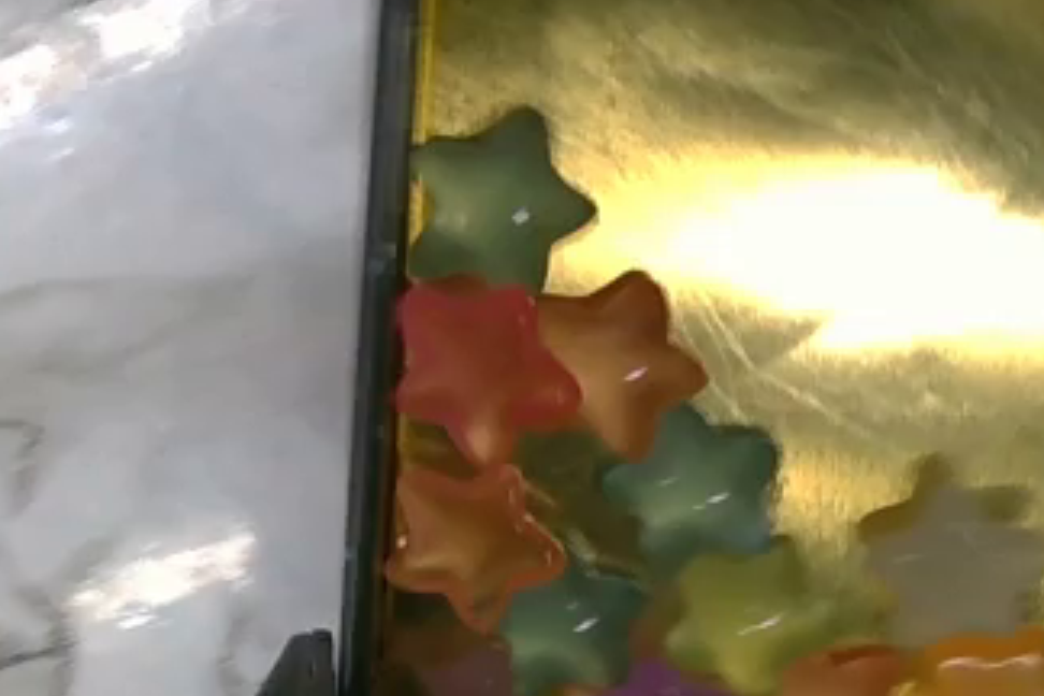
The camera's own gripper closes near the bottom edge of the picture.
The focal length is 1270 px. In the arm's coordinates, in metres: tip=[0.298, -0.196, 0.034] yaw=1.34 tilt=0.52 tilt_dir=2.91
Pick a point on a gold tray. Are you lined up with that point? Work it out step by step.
Gold tray: at (842, 291)
Spot straight below the gripper: (382, 625)
Error right in the image: about 0.053 m
Error up in the image: about 0.044 m
Image right, in the arm's axes = (cos(yaw), sin(yaw)) = (cos(1.34), sin(1.34)) = (0.229, 0.973)
Image up, in the arm's axes = (-sin(yaw), cos(yaw)) = (-0.973, 0.229)
Move = error right * image right + error up * image up = 0.053 * (0.229, 0.973) + 0.044 * (-0.973, 0.229) = (-0.031, 0.062) m
New position = tip + move = (0.298, -0.196) + (-0.031, 0.062) = (0.267, -0.134) m
Length of the move = sqrt((-0.031)^2 + 0.062^2) = 0.069 m
Lined up (within 0.02 m)? 0.069 >= 0.02, so no
